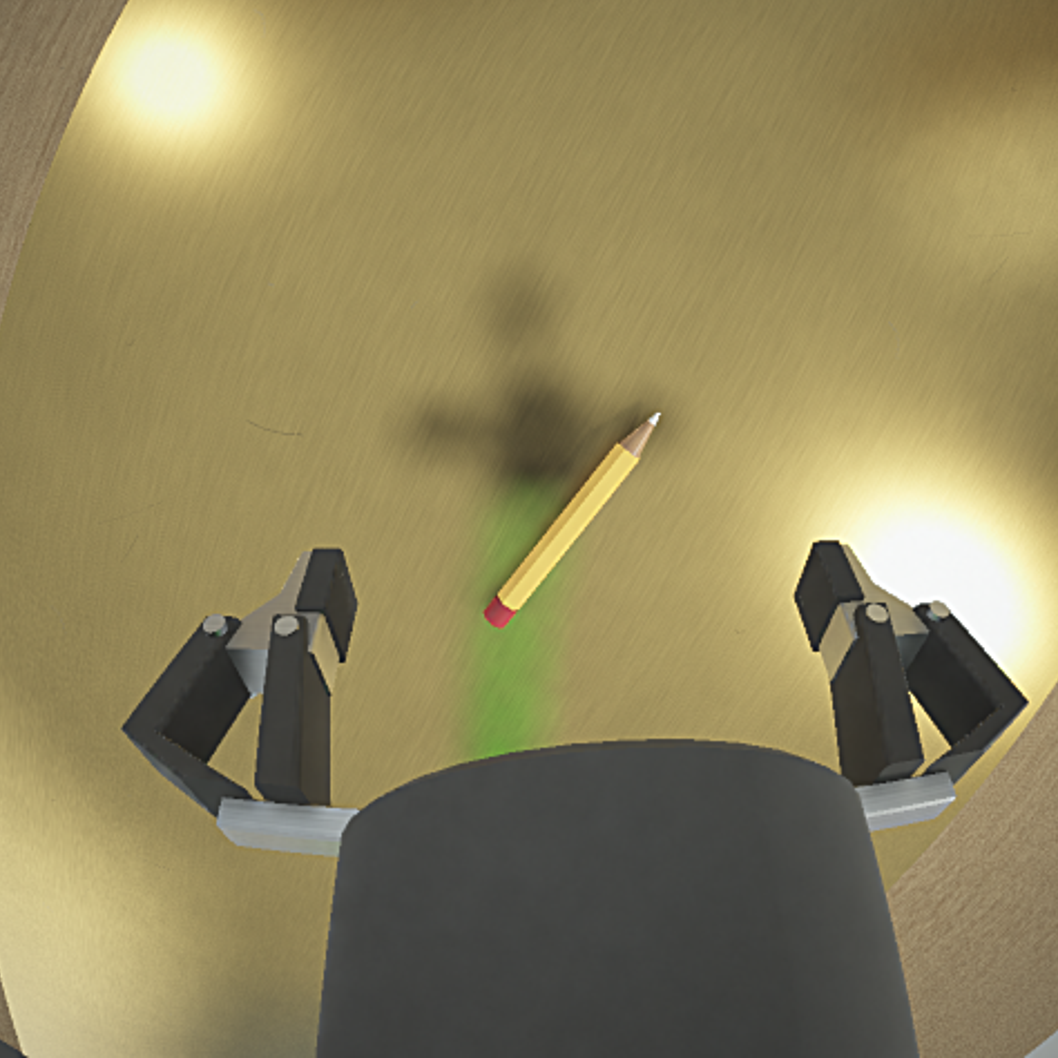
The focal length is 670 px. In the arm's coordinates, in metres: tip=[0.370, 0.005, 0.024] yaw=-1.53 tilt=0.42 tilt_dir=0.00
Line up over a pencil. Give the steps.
Pencil: at (568, 525)
Where the gripper would land: (554, 456)
Offset right in the picture ≈ 0.005 m
Offset up in the picture ≈ -0.024 m
Picture right, in the arm's axes = (cos(yaw), sin(yaw)) = (cos(-1.53), sin(-1.53)) = (0.041, -0.999)
Picture up, in the arm's axes = (-sin(yaw), cos(yaw)) = (0.999, 0.041)
Move = offset right × picture right + offset up × picture up = 0.005 × (0.041, -0.999) + (-0.024) × (0.999, 0.041) = (-0.024, -0.006) m
Target = tip + move = (0.370, 0.005) + (-0.024, -0.006) = (0.346, -0.001) m
Length of the move = √((-0.024)² + (-0.006)²) = 0.025 m
Lined up already (within 0.02 m)? 0.025 ≥ 0.02, so no
